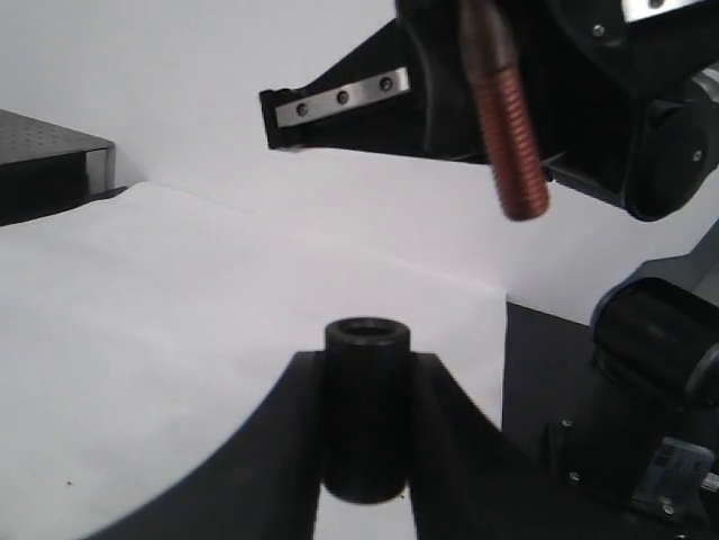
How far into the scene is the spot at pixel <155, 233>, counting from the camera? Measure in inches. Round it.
About 27 in from the camera.
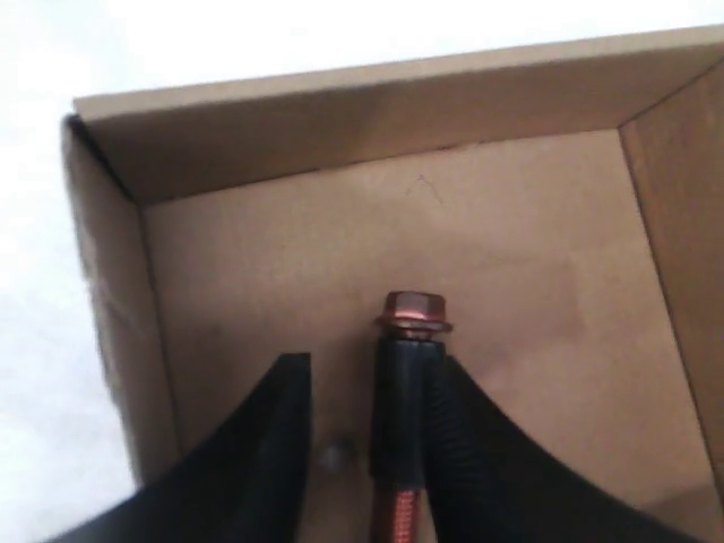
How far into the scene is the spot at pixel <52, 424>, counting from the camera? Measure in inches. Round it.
About 5 in from the camera.
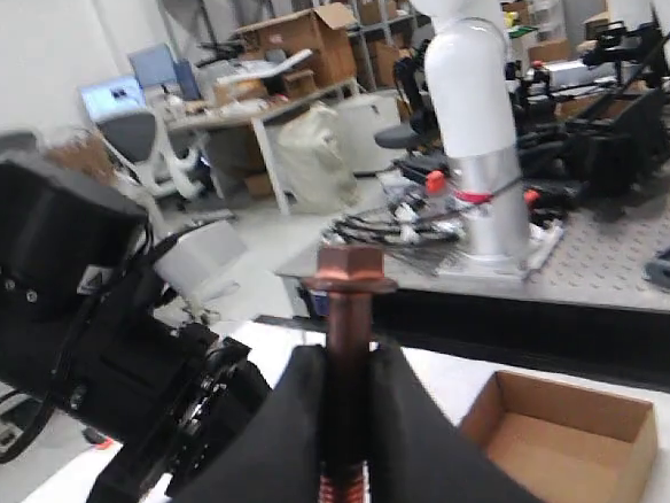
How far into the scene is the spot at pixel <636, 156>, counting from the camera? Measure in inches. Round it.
About 37 in from the camera.
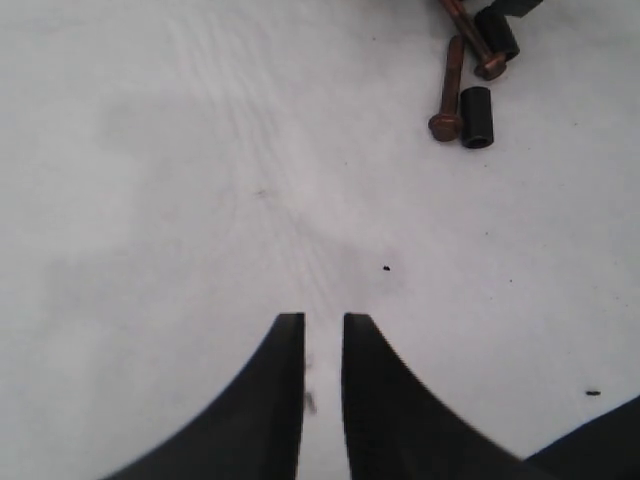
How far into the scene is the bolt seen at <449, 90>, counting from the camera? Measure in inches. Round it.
About 12 in from the camera.
